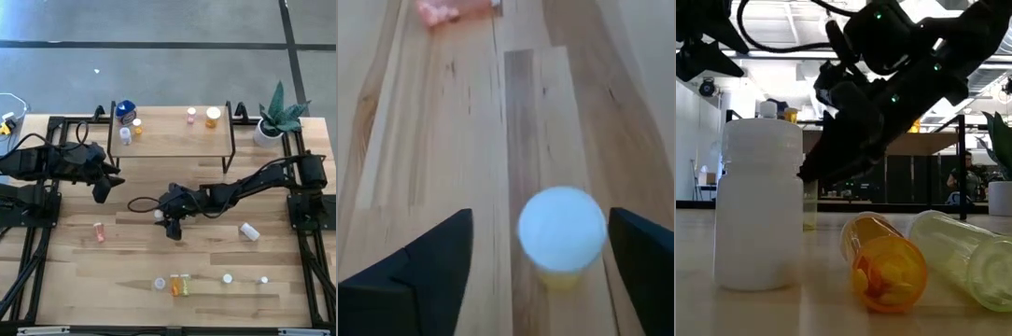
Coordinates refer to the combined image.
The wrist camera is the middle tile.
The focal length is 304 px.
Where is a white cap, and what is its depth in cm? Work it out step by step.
Location: (561, 232)
Endpoints: (518, 229), (606, 229)
Size in pixels = 606 − 518 = 88 px
Physical size ≈ 2.6 cm
Distance from the camera = focal length × physical size / size in pixels = 304 × 2.6 / 88 = 9.0 cm
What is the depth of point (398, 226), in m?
0.16
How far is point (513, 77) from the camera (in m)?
0.20
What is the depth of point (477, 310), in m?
0.14
